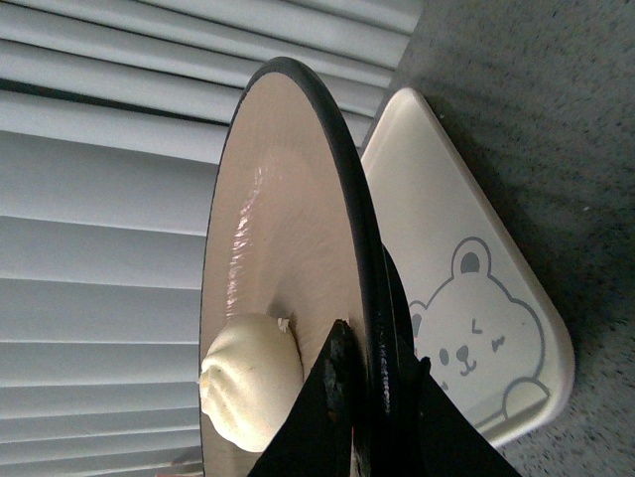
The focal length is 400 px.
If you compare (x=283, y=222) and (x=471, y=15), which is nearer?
(x=283, y=222)

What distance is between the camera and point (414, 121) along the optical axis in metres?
0.317

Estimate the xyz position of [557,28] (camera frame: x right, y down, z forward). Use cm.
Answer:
(12.3, -11.1, 20.1)

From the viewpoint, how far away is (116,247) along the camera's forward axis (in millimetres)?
510

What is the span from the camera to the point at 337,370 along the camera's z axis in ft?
0.250

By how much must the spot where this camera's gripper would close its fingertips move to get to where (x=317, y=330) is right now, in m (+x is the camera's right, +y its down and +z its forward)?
(-0.008, 0.010, 0.049)

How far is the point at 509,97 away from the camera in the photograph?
0.748 ft

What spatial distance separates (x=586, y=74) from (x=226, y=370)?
209 millimetres

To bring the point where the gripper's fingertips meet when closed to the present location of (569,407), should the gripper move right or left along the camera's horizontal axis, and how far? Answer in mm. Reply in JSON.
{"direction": "right", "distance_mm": 99}

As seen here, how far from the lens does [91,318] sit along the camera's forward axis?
60.7 cm

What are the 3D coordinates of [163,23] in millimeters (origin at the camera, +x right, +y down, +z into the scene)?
(-126, -179, 319)

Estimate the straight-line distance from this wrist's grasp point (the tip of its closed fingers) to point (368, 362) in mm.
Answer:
27

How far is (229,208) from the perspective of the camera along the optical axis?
0.783ft

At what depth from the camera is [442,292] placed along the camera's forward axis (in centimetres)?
25.7

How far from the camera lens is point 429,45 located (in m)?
0.325

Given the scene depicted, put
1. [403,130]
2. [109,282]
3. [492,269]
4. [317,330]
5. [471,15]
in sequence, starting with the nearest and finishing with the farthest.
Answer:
[317,330] → [492,269] → [471,15] → [403,130] → [109,282]

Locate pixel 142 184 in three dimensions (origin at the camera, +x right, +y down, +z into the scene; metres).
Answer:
(-0.198, -0.067, 0.444)

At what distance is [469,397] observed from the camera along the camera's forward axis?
21.9 cm

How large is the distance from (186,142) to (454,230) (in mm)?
284

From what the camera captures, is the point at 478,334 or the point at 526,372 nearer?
the point at 526,372

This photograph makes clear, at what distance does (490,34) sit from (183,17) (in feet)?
0.768

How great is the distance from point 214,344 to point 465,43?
260 millimetres

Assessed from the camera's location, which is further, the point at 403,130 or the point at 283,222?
the point at 403,130

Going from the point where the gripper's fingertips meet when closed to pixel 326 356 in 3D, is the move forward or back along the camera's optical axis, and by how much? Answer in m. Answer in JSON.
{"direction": "back", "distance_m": 0.020}

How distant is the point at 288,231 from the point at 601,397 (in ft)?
0.474

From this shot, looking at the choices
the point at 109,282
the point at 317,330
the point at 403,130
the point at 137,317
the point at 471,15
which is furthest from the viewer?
the point at 137,317

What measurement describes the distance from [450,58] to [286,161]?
19.8cm
